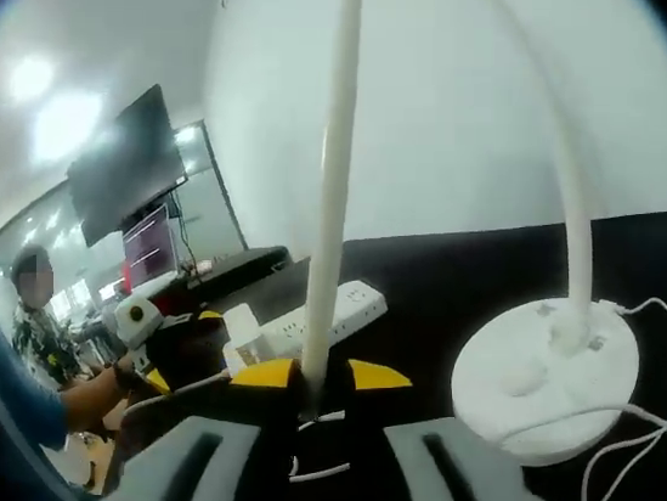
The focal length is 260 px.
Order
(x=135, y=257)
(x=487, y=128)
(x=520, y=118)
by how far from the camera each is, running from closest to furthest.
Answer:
1. (x=520, y=118)
2. (x=487, y=128)
3. (x=135, y=257)

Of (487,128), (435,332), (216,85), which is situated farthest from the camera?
(216,85)

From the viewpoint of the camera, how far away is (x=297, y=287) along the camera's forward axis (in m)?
0.60

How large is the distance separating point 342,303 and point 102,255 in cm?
261.4

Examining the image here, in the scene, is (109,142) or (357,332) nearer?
(357,332)

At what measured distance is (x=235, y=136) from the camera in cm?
131.5

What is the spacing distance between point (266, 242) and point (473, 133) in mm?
1333

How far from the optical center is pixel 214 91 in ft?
4.31

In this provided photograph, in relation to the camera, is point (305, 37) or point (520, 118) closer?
point (520, 118)

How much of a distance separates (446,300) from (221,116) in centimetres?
163.4

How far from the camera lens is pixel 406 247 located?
565 mm

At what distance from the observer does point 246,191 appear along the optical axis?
147.1 cm

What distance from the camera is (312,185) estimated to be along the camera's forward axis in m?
0.92

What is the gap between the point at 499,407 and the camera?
0.12 meters

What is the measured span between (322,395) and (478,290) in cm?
27.6

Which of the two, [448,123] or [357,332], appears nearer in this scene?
[357,332]

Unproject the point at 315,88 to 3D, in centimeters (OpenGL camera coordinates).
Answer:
(-5.1, 50.8, -69.3)

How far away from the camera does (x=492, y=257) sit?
355 millimetres

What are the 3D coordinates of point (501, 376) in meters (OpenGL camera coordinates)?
(0.128, -0.095, -0.148)

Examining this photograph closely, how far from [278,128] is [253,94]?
0.27m

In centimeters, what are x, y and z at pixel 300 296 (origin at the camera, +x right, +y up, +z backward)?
(-6.9, -9.7, -53.9)

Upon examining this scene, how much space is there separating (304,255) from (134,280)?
76.5 centimetres

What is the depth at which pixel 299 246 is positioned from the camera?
1.21 m
